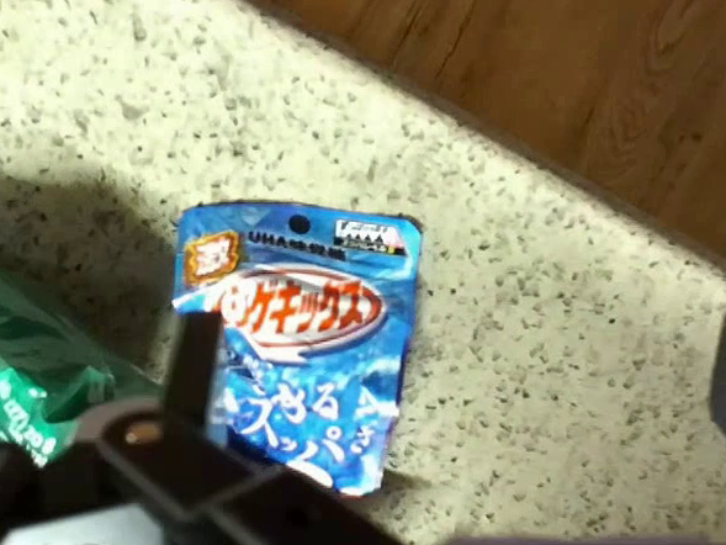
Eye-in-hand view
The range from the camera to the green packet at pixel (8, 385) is 10in.
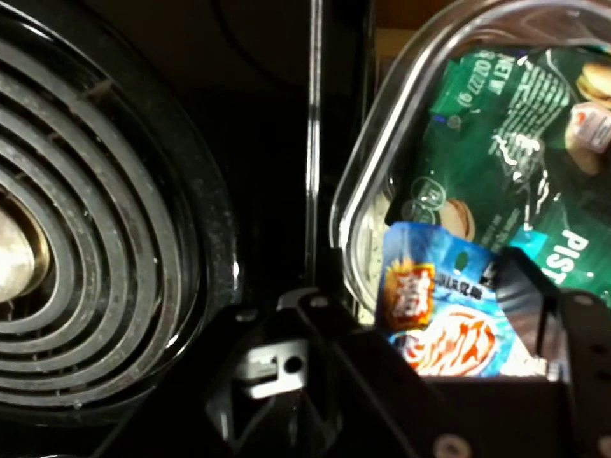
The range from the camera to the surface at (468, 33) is 6in.
